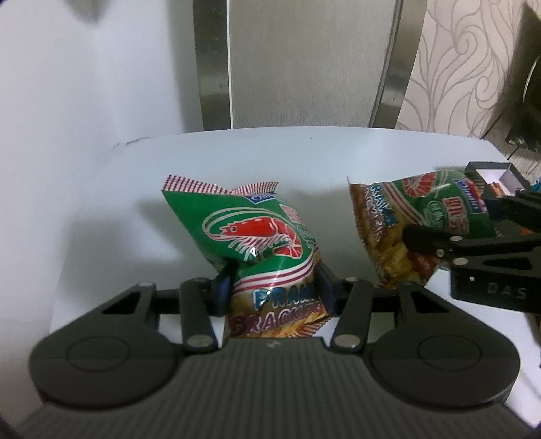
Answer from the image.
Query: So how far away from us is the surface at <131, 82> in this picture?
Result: Around 36.4 centimetres
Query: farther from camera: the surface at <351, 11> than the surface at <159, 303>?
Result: Yes
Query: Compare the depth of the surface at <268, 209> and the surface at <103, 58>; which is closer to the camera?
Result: The surface at <268, 209>
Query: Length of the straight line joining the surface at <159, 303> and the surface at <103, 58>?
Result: Around 45.4 centimetres
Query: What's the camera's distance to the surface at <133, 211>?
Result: Around 24.5 centimetres
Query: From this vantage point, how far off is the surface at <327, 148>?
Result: Around 33.3 centimetres
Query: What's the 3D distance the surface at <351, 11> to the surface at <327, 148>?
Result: Around 23.8 centimetres
